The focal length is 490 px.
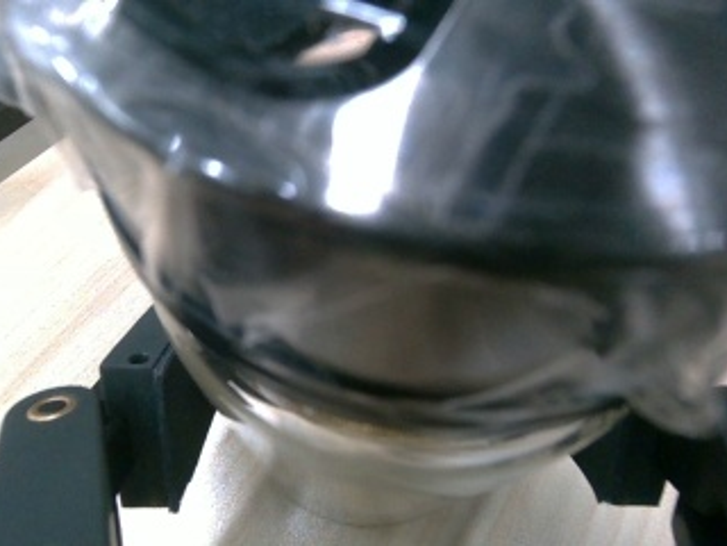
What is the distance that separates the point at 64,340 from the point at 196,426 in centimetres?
7.3

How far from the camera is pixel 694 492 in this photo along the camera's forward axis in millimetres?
71

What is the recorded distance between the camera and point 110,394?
0.233ft

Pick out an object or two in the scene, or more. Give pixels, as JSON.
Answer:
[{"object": "glossy jar", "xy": [387, 274]}]

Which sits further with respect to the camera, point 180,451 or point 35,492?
point 180,451

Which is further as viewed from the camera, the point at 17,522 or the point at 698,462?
the point at 698,462

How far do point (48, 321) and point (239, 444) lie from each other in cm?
7.1

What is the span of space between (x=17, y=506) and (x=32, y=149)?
0.17m

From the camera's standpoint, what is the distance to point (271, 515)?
0.10m

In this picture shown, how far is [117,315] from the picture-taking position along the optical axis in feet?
0.47

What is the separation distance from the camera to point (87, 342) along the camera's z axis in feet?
0.43

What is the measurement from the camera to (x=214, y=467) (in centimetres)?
11.2

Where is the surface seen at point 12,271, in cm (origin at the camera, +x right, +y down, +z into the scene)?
(-11.6, 0.0, 15.3)

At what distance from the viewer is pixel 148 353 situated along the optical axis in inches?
2.96

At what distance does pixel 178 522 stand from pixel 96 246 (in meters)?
0.10

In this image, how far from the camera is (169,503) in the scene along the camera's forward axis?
7.4cm

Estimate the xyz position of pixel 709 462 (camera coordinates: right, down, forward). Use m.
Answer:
(0.044, 0.024, 0.067)

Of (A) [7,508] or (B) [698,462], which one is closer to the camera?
(A) [7,508]
